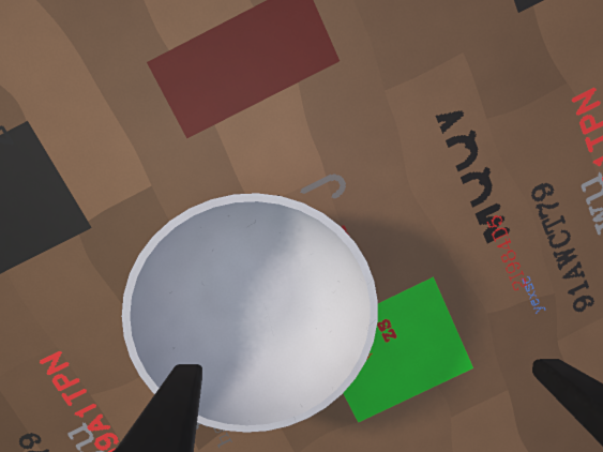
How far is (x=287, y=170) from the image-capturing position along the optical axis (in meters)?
0.22

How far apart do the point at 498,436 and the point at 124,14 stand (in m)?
0.25

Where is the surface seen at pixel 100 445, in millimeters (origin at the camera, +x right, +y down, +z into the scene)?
(-92, 100, 239)

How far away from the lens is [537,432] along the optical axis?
0.871 ft

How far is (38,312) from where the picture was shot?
0.22 m

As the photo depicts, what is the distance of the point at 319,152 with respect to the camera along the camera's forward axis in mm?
220

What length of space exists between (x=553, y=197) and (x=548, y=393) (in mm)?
95

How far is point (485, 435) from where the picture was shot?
0.861 ft

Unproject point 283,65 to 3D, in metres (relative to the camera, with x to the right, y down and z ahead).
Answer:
(-0.007, -0.063, 0.209)

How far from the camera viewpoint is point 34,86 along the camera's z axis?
0.20 metres

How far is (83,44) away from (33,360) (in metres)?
0.14

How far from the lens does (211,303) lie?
0.23 meters

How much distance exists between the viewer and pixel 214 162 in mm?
215

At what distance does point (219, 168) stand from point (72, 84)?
0.07 m

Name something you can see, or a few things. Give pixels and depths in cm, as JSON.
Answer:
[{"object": "bowl", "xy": [252, 310], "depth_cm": 22.8}]
